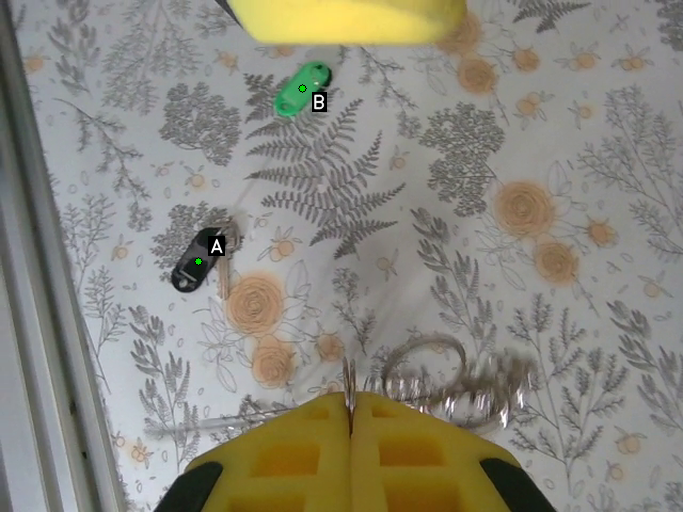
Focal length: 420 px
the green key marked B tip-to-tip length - 51 mm
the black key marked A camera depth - 281 mm
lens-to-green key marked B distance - 301 mm
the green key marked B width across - 22 mm
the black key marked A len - 52 mm
